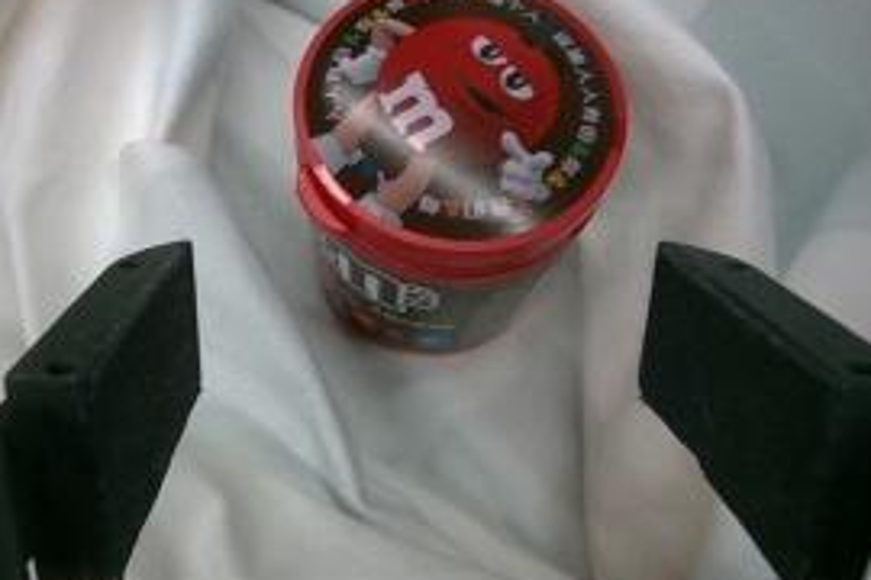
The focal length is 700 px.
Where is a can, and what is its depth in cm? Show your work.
Position in the image: (456, 88)
Edges: (298, 161), (620, 161)
Size in the image = 620 - 298 = 322 px
True size ~ 5.9 cm
Depth = focal length * true size / size in the image = 700 * 5.9 / 322 = 12.8 cm
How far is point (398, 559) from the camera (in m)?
0.135
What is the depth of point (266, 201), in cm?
20.5
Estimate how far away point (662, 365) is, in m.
0.087
